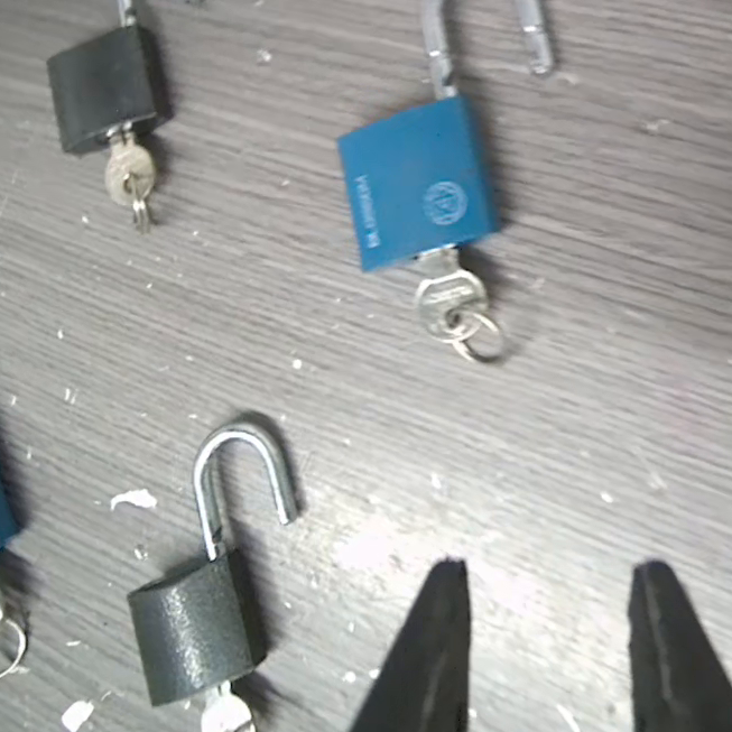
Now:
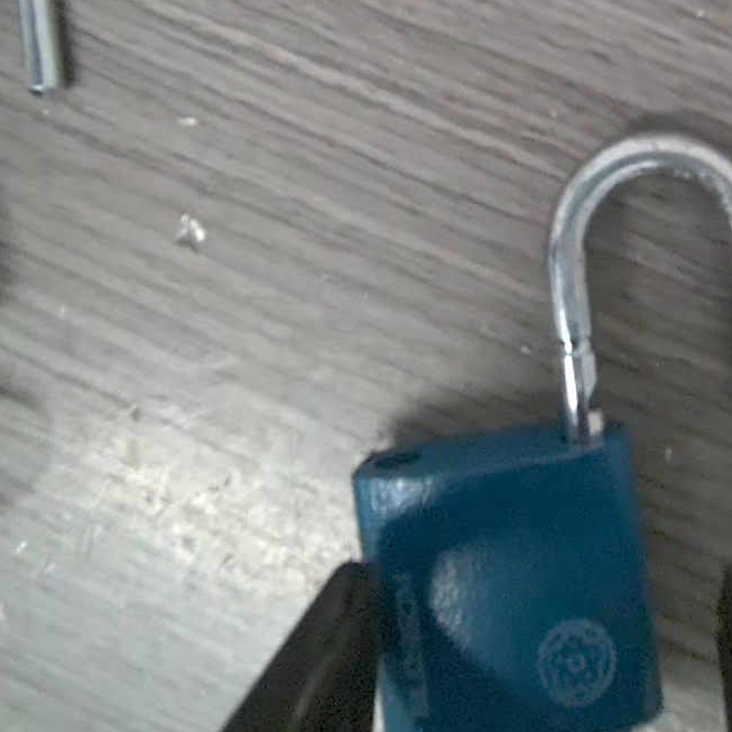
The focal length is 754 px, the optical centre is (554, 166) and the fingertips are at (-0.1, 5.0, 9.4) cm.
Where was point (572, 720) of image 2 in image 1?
[445, 233]
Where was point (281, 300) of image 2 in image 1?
[306, 82]
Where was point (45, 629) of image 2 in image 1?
[207, 275]
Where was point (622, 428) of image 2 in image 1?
[465, 97]
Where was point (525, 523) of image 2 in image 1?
[414, 137]
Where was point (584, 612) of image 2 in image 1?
[447, 178]
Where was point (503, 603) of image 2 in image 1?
[405, 177]
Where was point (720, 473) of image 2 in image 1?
[528, 124]
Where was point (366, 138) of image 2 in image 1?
out of view
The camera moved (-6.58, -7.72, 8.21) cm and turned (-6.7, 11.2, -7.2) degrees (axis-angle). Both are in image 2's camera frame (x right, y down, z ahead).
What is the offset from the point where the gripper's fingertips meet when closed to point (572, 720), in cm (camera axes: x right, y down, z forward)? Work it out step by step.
Same point in image 1: (445, 233)
Lens distortion: small
With the camera's turn undone = (445, 233) rotated by (6.7, -11.2, 7.2) degrees = (286, 121)
Disparity in y = 121 - 720 = -599 px
Pixels from centre = 121 - 166 = -45 px
Depth = (focal length × move down - pixels from centre × move ahead) / disparity = (754 × (-7.72) - (-45) × 8.21) / (-599) = (-5820.88 - (-369.45)) / (-599) = -5451.43 / (-599) = 9.1 cm
Right of the camera ≈ 0.2 cm
Down from the camera ≈ 6.3 cm
From the fingertips = (right, down, depth) - fingertips = (0.2, 6.3, 9.1) - (-0.1, 5.0, 9.4) = (0.3, 1.3, -0.3) cm
Between the fingers? yes
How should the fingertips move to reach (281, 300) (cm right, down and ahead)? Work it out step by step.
Same point in image 1: (306, 82)
Lens distortion: small
With the camera's turn undone = (306, 82) rotated by (6.7, -11.2, 7.2) degrees = (141, -65)
Disparity in y = -65 - 300 = -365 px
Pixels from centre = -65 - 166 = -231 px
Depth = (focal length × move down - pixels from centre × move ahead) / disparity = (754 × (-7.72) - (-231) × 8.21) / (-365) = (-5820.88 - (-1896.51)) / (-365) = -3924.37 / (-365) = 10.8 cm
Right of the camera = (x - centre x) × depth / focal length = (281 - 554) × 10.8 / 754 = -3.9 cm
Down from the camera = (y - centre y) × depth / focal length = (300 - 166) × 10.8 / 754 = 1.9 cm
From the fingertips = (right, down, depth) - fingertips = (-3.9, 1.9, 10.8) - (-0.1, 5.0, 9.4) = (-3.8, -3.1, 1.4) cm
Between the fingers? no
